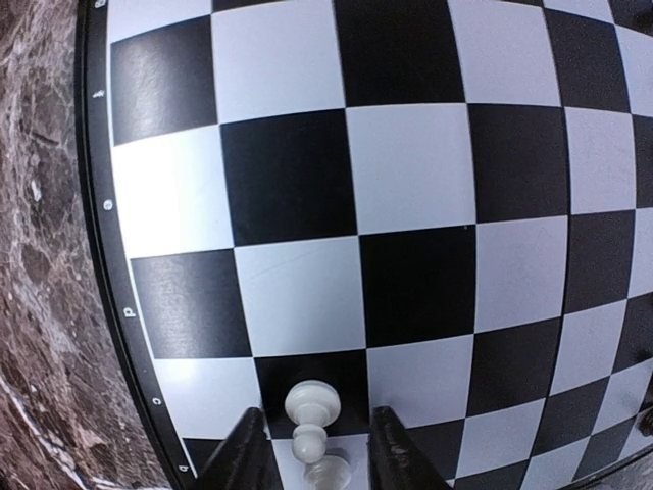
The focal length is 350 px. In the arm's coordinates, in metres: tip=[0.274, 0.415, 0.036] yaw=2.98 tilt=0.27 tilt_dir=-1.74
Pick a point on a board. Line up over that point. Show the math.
Board: at (408, 184)
Where the gripper would land: (318, 423)
Gap right in the picture: about 0.022 m
Gap up in the picture: about 0.067 m
Picture right, in the arm's axes = (cos(yaw), sin(yaw)) = (cos(2.98), sin(2.98)) = (-0.987, 0.161)
Picture up, in the arm's axes = (-sin(yaw), cos(yaw)) = (-0.161, -0.987)
Move = gap right * picture right + gap up * picture up = 0.022 * (-0.987, 0.161) + 0.067 * (-0.161, -0.987) = (-0.033, -0.063) m
Target = tip + move = (0.274, 0.415) + (-0.033, -0.063) = (0.241, 0.352) m
Length of the move = sqrt((-0.033)^2 + (-0.063)^2) = 0.071 m
Already lined up (within 0.02 m)? 0.071 >= 0.02, so no
